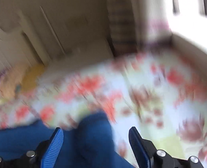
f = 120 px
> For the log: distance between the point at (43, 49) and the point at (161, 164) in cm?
115.2 cm
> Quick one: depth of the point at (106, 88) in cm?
30.0 cm
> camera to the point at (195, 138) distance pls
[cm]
14.7 cm
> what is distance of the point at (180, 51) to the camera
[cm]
31.5 cm
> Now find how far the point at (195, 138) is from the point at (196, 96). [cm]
9.8 cm
